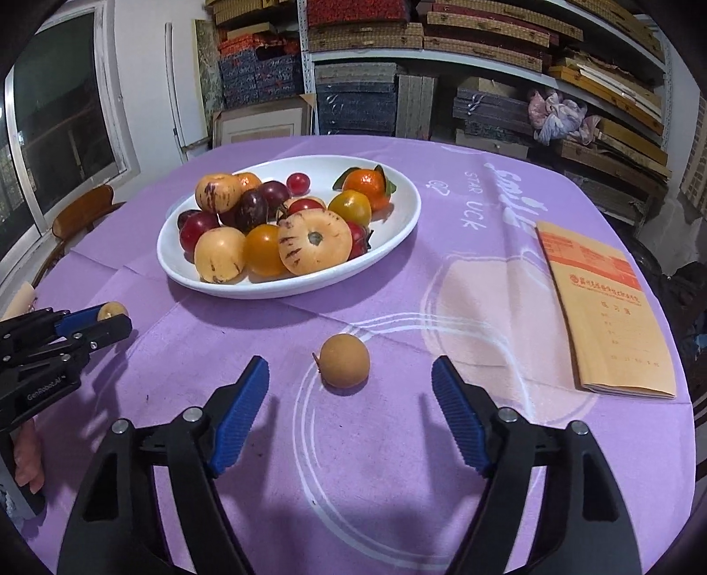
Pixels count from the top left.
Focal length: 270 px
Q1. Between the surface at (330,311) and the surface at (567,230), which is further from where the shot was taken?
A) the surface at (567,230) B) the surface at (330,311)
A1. A

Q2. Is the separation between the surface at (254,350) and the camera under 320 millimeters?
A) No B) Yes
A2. B

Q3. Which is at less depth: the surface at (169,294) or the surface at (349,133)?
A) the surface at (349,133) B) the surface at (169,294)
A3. B

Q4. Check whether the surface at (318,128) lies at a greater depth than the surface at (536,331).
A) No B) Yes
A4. B

